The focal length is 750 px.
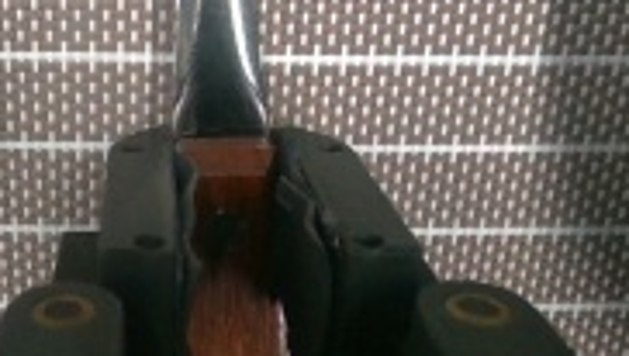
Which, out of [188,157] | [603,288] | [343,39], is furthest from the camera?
[603,288]

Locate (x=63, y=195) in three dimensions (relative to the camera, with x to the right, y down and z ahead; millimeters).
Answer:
(-36, 3, 106)

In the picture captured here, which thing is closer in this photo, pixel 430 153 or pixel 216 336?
pixel 216 336

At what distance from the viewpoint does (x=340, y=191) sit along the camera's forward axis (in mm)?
81

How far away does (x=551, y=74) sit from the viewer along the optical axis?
112mm

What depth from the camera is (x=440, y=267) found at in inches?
4.71

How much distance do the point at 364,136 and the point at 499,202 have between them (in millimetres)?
23

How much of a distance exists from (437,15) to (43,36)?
2.10 inches

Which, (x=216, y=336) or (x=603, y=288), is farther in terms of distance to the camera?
(x=603, y=288)

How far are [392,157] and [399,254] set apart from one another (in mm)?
39

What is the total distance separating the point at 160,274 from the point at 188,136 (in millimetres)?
20

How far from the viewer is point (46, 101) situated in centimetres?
10.0

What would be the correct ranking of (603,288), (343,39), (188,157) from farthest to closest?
(603,288)
(343,39)
(188,157)

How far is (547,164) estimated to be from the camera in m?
0.12

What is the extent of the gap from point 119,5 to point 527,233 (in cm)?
6.8

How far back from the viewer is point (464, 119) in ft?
0.37

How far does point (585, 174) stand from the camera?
118mm

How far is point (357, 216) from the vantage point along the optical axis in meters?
0.08

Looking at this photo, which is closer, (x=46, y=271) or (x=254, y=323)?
(x=254, y=323)

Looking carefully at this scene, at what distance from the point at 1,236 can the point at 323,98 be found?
0.05m

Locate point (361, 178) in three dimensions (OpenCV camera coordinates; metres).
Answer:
(0.005, 0.000, 0.084)

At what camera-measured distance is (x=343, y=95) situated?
0.352ft

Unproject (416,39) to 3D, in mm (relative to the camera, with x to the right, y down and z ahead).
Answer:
(13, -19, 106)
